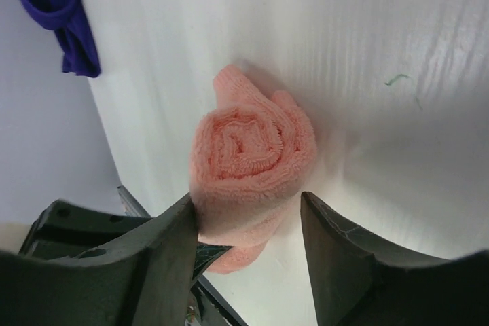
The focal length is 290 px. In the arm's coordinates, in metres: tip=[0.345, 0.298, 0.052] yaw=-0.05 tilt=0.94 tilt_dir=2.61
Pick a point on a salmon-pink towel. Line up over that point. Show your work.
Salmon-pink towel: at (253, 153)
Going straight down, the gripper lands at: (308, 168)
Offset right in the picture ≈ 0.000 m
Offset up in the picture ≈ 0.024 m
Picture right, in the arm's axes = (cos(yaw), sin(yaw)) = (cos(-0.05), sin(-0.05)) = (0.999, -0.050)
Picture up, in the arm's axes = (-sin(yaw), cos(yaw)) = (0.050, 0.999)
Move = offset right × picture right + offset up × picture up = 0.000 × (0.999, -0.050) + 0.024 × (0.050, 0.999) = (0.001, 0.024) m
New position = tip + move = (0.345, 0.298) + (0.001, 0.024) = (0.346, 0.322) m
Distance to move = √(0.001² + 0.024²) = 0.024 m
Lined up already (within 0.02 m)? 0.024 ≥ 0.02, so no
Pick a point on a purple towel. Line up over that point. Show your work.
Purple towel: at (59, 15)
Going straight down, the gripper lands at: (308, 168)
Offset right in the picture ≈ -0.431 m
Offset up in the picture ≈ 0.073 m
Picture right, in the arm's axes = (cos(yaw), sin(yaw)) = (cos(-0.05), sin(-0.05)) = (0.999, -0.050)
Picture up, in the arm's axes = (-sin(yaw), cos(yaw)) = (0.050, 0.999)
Move = offset right × picture right + offset up × picture up = -0.431 × (0.999, -0.050) + 0.073 × (0.050, 0.999) = (-0.427, 0.094) m
New position = tip + move = (0.345, 0.298) + (-0.427, 0.094) = (-0.082, 0.392) m
Distance to move = √((-0.427)² + 0.094²) = 0.437 m
Lined up already (within 0.02 m)? 0.437 ≥ 0.02, so no
